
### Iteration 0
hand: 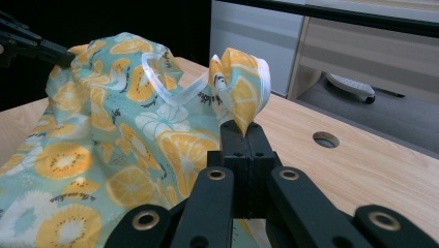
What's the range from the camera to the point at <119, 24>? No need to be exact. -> 119 centimeters.
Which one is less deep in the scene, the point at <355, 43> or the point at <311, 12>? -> The point at <311, 12>.
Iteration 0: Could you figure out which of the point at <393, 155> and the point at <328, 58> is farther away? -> The point at <328, 58>.

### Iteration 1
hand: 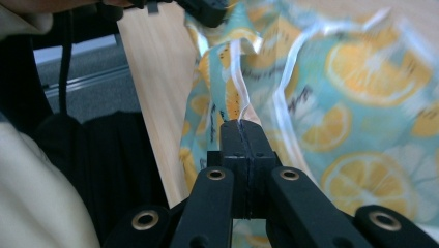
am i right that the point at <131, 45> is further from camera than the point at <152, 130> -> Yes.
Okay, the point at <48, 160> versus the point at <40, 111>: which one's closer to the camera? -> The point at <48, 160>.
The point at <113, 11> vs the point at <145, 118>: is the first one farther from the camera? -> No.
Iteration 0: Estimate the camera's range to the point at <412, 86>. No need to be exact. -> 115 centimeters.

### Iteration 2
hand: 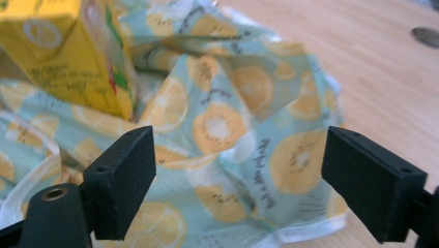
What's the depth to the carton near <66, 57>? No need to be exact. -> 12 centimeters.
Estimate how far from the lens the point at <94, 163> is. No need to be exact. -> 7 centimeters.
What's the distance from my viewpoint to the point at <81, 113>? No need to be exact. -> 15 centimeters.
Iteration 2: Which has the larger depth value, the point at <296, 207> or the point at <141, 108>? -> The point at <141, 108>.
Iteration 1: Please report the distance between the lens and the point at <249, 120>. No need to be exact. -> 12 centimeters.
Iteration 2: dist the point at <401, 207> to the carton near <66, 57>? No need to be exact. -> 15 centimeters.
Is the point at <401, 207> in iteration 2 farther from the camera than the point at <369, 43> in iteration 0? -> No.
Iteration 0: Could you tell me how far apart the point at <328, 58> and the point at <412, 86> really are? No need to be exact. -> 44 centimeters.
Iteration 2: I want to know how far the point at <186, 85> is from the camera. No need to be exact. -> 19 centimeters.
